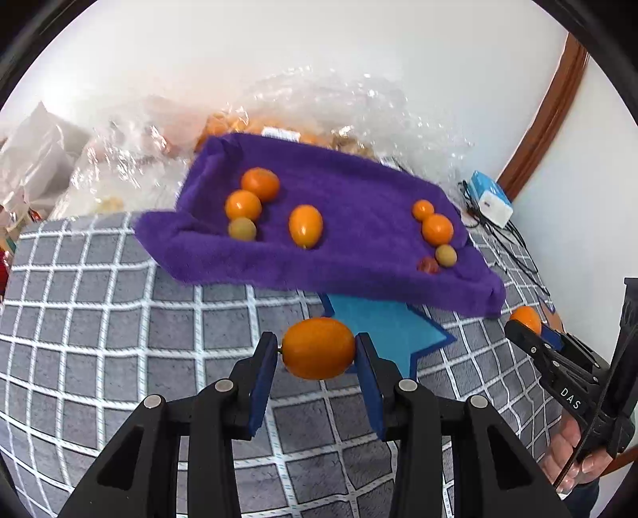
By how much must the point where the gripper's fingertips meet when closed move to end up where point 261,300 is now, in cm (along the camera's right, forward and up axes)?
(-4.2, 6.0, 1.5)

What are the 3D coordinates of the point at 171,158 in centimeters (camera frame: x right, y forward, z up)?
(-17.0, 22.9, 13.9)

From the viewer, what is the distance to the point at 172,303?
6.51 inches

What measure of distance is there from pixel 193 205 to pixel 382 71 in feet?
1.35

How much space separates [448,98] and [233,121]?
16.97 inches

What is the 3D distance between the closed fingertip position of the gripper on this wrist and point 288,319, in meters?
0.06

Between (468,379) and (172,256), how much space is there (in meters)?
0.28

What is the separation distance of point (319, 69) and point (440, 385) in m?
0.42

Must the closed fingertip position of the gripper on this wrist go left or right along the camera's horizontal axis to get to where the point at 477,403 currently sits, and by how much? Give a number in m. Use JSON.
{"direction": "right", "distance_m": 0.055}

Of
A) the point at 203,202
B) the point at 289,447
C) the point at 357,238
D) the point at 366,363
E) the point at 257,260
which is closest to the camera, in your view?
the point at 366,363

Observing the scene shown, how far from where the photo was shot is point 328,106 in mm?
336

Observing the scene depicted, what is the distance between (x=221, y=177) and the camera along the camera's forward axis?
0.24 m

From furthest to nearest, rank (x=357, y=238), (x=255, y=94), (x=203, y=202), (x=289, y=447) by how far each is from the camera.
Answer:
(x=255, y=94), (x=357, y=238), (x=203, y=202), (x=289, y=447)

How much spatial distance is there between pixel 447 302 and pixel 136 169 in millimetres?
379

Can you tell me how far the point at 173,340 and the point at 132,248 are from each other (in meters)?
0.10

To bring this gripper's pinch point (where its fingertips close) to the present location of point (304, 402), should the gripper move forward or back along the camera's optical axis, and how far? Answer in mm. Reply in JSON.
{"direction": "forward", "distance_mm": 20}

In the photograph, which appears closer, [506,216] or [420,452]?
[420,452]

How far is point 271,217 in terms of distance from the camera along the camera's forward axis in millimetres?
241

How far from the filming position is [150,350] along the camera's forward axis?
0.454 ft

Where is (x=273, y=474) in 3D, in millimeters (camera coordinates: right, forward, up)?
(-26, 115, -124)

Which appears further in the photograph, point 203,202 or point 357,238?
point 357,238

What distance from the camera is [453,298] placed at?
0.22 meters

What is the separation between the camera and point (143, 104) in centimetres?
20.4

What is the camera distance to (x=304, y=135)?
1.064 ft

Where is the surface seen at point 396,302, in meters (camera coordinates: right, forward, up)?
(0.078, 0.226, -0.025)

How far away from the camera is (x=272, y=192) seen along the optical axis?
24.0 cm
